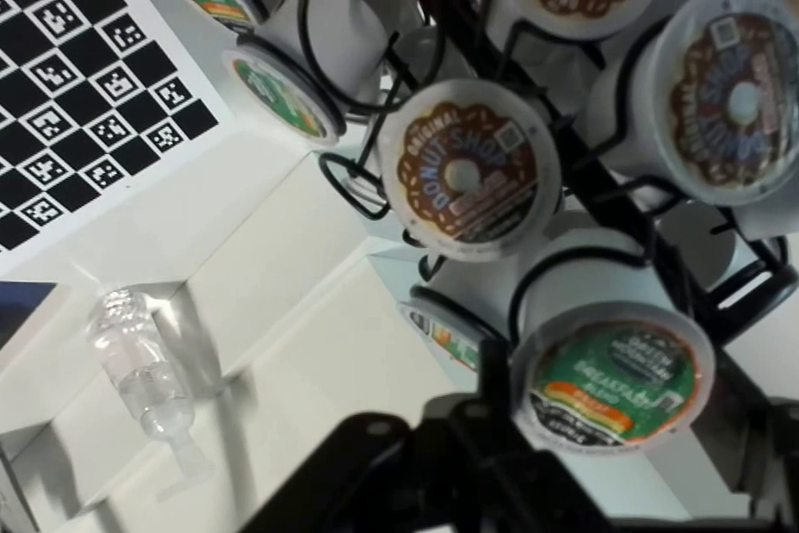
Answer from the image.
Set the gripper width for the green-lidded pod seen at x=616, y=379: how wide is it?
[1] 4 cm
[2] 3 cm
1
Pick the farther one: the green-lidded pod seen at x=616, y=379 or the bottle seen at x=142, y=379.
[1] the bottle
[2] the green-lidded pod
1
